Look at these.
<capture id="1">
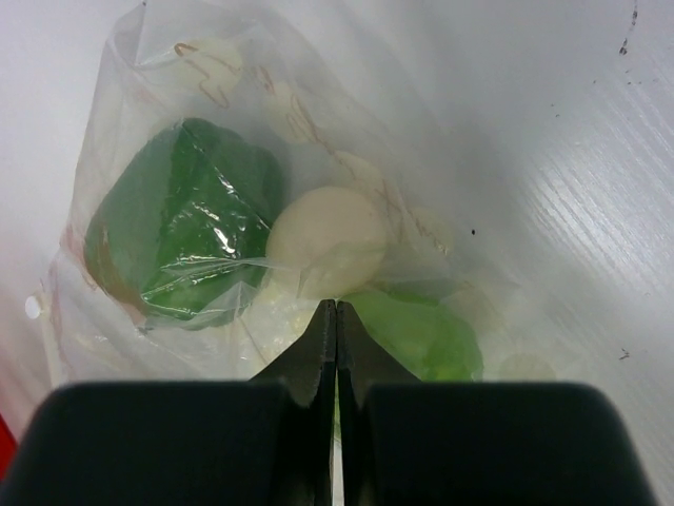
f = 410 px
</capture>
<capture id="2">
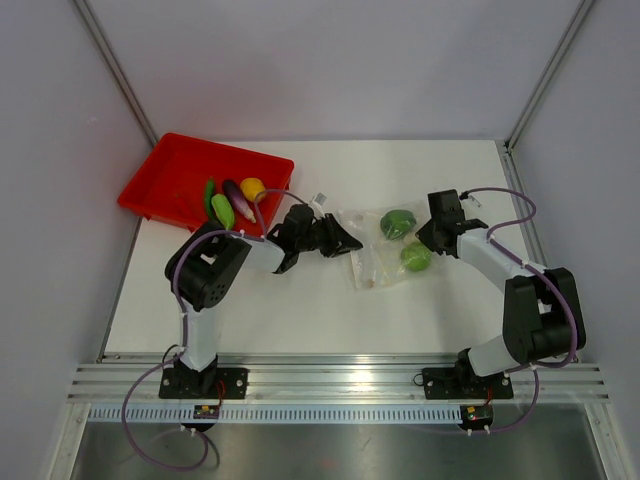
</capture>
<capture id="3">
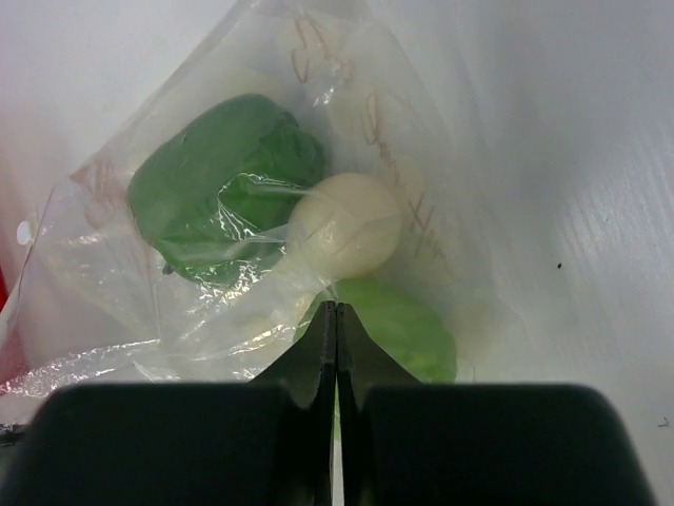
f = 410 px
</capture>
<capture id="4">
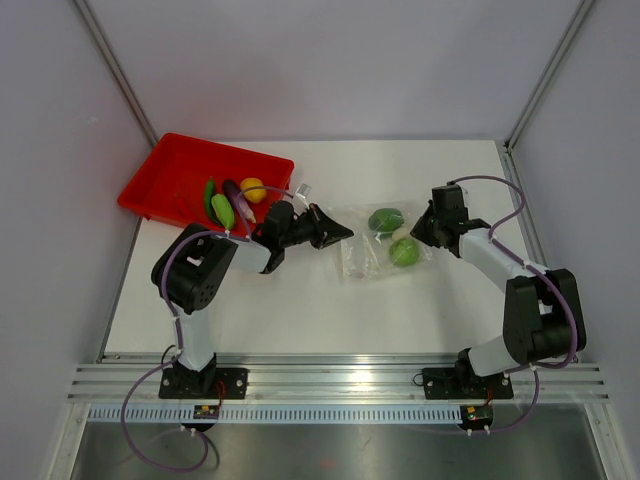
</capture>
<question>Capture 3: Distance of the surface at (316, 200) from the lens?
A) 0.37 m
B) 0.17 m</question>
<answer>B) 0.17 m</answer>
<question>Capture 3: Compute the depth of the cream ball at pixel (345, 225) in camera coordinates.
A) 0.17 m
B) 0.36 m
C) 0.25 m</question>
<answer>A) 0.17 m</answer>
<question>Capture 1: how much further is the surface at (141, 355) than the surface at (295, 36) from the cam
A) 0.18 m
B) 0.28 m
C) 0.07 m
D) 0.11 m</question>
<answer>D) 0.11 m</answer>
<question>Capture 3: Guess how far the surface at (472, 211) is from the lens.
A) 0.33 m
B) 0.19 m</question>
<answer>B) 0.19 m</answer>
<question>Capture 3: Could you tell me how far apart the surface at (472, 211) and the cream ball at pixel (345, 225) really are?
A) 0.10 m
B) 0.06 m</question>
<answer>B) 0.06 m</answer>
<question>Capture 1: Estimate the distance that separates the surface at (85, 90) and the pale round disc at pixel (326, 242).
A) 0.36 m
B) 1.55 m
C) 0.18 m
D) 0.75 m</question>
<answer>C) 0.18 m</answer>
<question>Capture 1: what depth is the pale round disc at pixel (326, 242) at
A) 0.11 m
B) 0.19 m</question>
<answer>B) 0.19 m</answer>
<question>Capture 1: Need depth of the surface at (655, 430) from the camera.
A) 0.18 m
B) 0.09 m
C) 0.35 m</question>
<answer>A) 0.18 m</answer>
